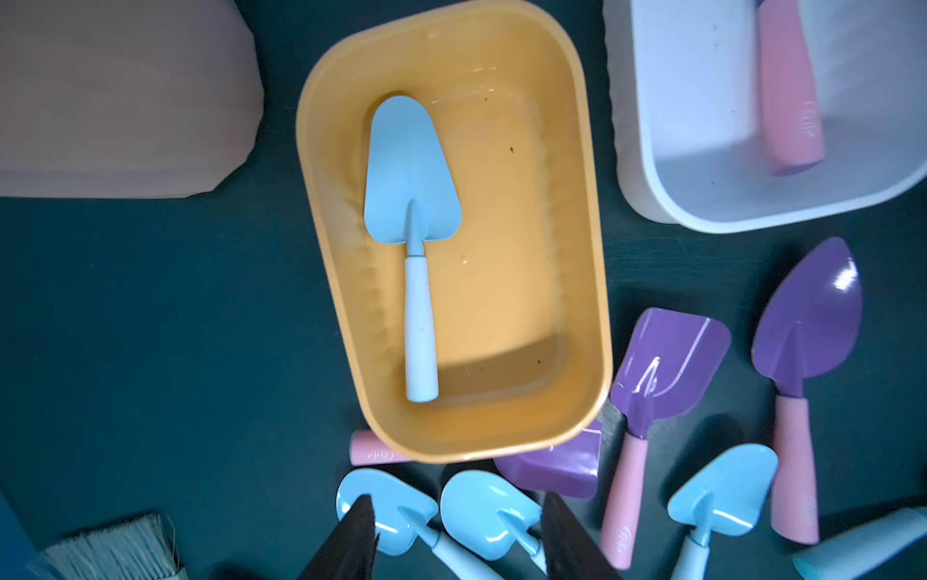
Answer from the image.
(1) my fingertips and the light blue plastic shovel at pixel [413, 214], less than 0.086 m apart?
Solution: No.
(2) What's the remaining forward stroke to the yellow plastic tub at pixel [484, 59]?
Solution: Around 7.4 in.
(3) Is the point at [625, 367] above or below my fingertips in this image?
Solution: Above.
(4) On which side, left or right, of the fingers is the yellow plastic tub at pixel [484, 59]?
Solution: Right.
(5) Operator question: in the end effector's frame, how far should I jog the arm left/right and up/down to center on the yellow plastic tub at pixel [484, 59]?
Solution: 0.6 in to the right and 4.9 in up.
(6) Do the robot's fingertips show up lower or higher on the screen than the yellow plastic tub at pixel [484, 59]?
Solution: Lower.
